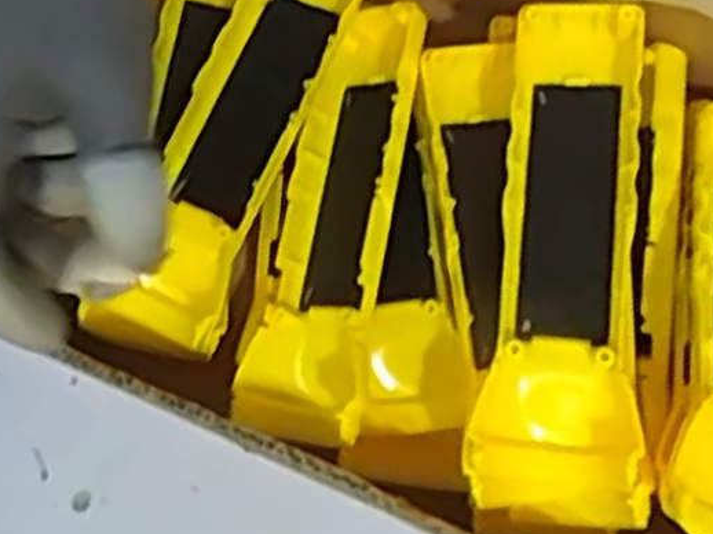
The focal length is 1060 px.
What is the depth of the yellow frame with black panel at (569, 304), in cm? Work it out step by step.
Edges: (559, 3), (559, 533)
Actual span ≈ 18.7 cm
Span in pixels = 533 - 3 = 530 px
Depth = focal length * actual span / span in pixels = 1060 * 18.7 / 530 = 37.4 cm
